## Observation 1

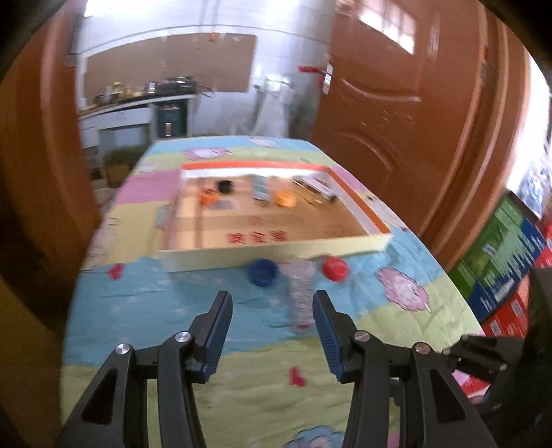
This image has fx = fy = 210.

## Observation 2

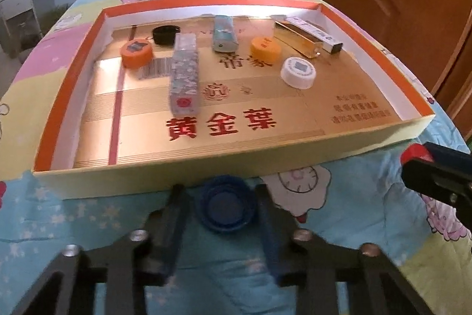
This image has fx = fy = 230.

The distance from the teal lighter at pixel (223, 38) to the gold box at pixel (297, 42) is 8.4 cm.
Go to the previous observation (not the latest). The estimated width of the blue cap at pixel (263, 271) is 3.1 cm.
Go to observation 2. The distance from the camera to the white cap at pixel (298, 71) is 18.0 cm.
